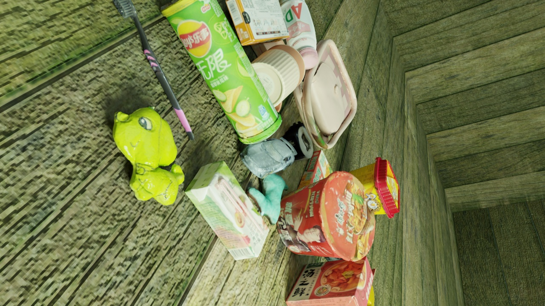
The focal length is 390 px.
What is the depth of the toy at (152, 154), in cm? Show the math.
Endpoints: (134, 111), (166, 205)
Real span: about 10.4 cm
Span in pixels = sqrt((166 - 134)^2 + (205 - 111)^2) = 99 px
Depth = focal length * real span / span in pixels = 390 * 10.4 / 99 = 41.0 cm
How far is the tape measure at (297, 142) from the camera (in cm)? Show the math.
Endpoints: (292, 124), (309, 158)
Real span: about 7.2 cm
Span in pixels = sqrt((309 - 292)^2 + (158 - 124)^2) = 38 px
Depth = focal length * real span / span in pixels = 390 * 7.2 / 38 = 73.9 cm
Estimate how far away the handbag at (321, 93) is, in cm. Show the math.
Endpoints: (330, 39), (326, 148)
Real span: about 22.7 cm
Span in pixels = sqrt((330 - 326)^2 + (148 - 39)^2) = 109 px
Depth = focal length * real span / span in pixels = 390 * 22.7 / 109 = 81.2 cm
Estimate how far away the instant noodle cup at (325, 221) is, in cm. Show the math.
Endpoints: (276, 222), (375, 222)
Real span: about 15.8 cm
Span in pixels = 375 - 276 = 99 px
Depth = focal length * real span / span in pixels = 390 * 15.8 / 99 = 62.2 cm
